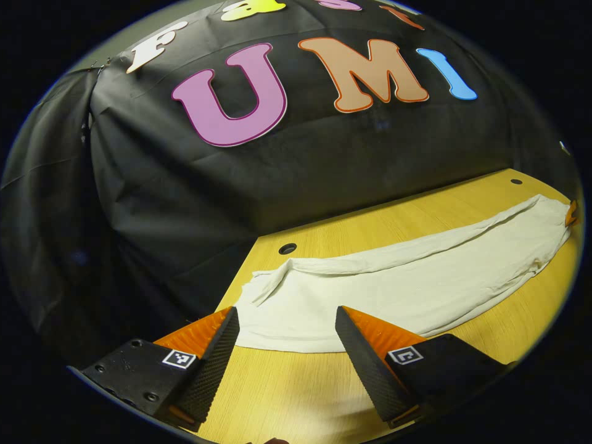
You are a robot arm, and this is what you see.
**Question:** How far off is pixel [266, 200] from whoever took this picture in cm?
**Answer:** 56.3 cm

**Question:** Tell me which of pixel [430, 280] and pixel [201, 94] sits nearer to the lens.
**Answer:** pixel [430, 280]

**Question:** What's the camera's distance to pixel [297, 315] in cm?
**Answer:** 29.9 cm

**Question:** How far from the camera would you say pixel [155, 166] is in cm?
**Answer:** 46.6 cm

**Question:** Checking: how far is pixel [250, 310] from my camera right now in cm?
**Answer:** 35.0 cm

